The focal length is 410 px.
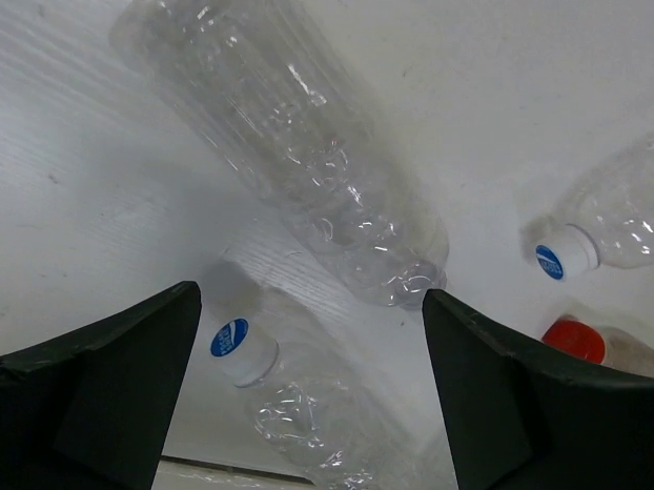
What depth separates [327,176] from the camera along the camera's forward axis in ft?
0.74

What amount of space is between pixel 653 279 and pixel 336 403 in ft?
0.96

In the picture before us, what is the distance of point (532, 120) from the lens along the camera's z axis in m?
0.25

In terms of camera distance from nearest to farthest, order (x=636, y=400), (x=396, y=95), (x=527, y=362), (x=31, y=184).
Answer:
(x=636, y=400), (x=527, y=362), (x=31, y=184), (x=396, y=95)

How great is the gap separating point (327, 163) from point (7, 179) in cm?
15.0

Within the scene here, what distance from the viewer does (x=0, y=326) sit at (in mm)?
212

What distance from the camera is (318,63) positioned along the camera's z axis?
7.89 inches

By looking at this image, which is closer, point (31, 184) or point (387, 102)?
point (31, 184)

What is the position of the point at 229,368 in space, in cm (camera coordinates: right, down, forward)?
(-6.3, 8.0, 26.5)

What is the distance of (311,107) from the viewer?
0.21 meters

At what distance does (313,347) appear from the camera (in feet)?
0.91

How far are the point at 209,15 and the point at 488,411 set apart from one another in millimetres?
185

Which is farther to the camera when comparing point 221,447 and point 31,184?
point 221,447

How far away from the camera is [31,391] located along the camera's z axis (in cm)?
6.6

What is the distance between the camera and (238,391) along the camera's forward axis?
275 mm

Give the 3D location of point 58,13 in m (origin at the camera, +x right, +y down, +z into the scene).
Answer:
(-0.108, -0.093, 0.164)

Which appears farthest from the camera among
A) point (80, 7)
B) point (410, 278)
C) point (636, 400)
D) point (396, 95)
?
point (410, 278)

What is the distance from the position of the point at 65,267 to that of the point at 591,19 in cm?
31.5

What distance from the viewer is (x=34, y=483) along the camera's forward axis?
71 millimetres

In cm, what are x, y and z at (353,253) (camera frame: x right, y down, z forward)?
(1.6, 0.5, 25.4)

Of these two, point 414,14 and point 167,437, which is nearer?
point 414,14

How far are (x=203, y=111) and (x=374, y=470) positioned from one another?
0.32 meters

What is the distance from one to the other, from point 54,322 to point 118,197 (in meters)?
0.08
